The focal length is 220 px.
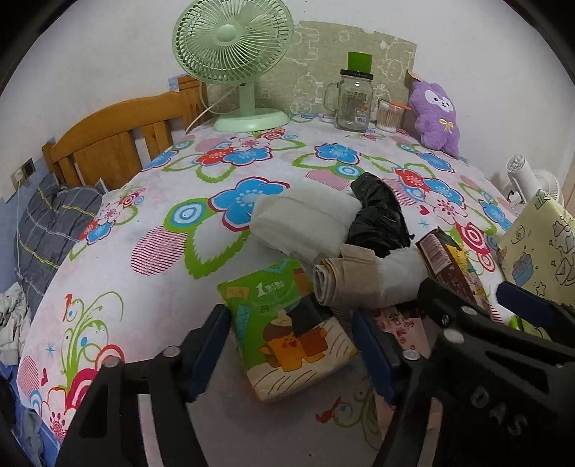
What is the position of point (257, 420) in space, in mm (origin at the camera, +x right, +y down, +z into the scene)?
(-17, 88, 90)

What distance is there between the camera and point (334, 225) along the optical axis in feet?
0.520

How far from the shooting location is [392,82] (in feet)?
1.362

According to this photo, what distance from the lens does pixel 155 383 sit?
0.173 ft

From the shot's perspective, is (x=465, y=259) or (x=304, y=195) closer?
(x=465, y=259)

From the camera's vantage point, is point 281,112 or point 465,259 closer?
point 465,259

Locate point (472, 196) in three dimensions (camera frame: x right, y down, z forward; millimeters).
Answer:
(298, -89, 262)

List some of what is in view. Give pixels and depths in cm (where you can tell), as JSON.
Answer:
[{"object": "glass jar", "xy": [354, 101]}, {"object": "white folded pack", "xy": [306, 222], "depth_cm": 15.7}, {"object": "cotton swab tub", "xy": [390, 115], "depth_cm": 42.5}, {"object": "purple plush", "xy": [436, 115], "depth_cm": 36.2}, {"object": "black bag", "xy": [377, 219], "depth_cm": 15.1}, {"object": "wooden headboard", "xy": [118, 143], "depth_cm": 52.1}]

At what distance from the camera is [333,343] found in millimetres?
99

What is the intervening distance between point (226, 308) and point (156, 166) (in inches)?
12.28

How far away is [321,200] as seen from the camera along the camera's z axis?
0.574 ft

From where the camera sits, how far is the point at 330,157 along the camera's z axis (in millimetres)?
299

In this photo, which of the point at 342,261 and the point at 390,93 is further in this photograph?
the point at 390,93

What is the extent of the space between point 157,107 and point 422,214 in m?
0.693

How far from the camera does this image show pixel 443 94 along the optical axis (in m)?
0.364

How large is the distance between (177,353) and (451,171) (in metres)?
0.469

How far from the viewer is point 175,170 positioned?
278mm

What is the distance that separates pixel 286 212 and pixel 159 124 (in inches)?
24.46
